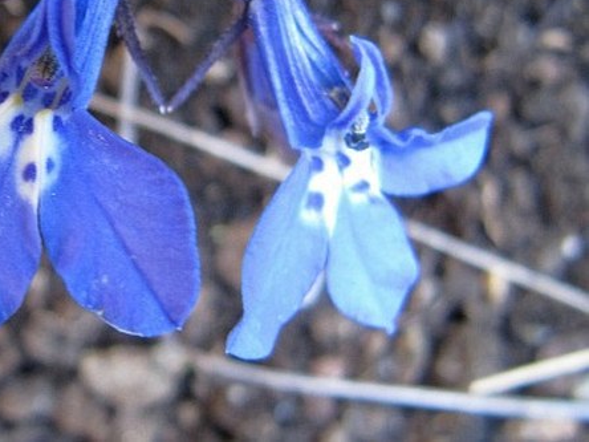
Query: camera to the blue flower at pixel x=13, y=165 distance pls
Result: Around 8.3 centimetres.
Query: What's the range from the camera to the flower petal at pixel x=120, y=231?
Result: 7.9 centimetres, roughly.
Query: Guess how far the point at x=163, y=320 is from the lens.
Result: 7.7 centimetres or so.
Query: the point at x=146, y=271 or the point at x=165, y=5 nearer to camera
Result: The point at x=146, y=271 is nearer.
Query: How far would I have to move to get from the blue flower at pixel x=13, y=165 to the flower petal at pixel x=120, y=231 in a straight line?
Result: roughly 0.7 centimetres
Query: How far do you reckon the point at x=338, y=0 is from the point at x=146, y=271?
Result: Just about 4.6 centimetres.
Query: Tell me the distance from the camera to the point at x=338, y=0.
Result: Depth: 11.9 centimetres.
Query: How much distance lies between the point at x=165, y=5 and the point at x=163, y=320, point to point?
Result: That's roughly 4.3 centimetres.
